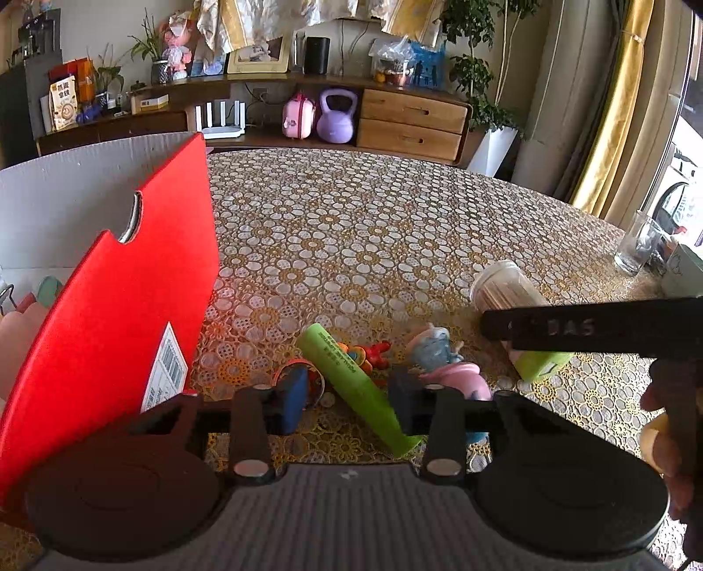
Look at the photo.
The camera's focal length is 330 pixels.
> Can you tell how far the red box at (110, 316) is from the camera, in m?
roughly 0.092 m
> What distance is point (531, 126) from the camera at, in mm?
roughly 1393 mm
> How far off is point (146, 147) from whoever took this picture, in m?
roughly 0.170 m
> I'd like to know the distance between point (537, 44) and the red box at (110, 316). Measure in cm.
roughly 200.8 cm
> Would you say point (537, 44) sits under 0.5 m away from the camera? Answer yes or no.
no
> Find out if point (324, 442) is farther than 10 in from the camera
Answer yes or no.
no
